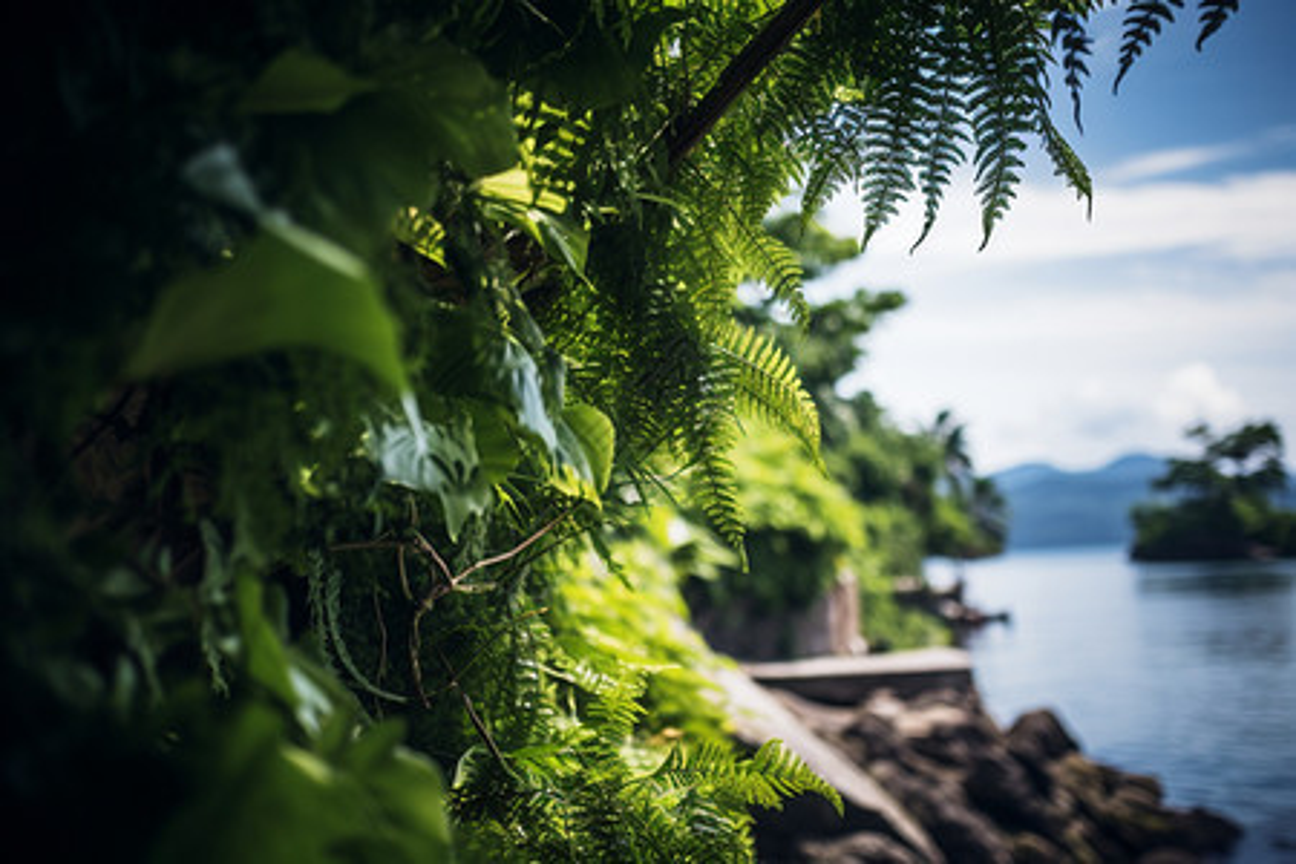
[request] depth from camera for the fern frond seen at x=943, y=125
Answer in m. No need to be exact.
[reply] ~0.73m
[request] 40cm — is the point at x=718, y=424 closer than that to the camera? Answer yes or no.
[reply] no
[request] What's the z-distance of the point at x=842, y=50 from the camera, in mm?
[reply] ~740mm
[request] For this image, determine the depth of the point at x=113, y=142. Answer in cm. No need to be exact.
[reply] ~42cm
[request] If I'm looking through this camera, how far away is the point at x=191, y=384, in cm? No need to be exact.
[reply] ~48cm
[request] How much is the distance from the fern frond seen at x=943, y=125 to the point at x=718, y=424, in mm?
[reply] ~273mm
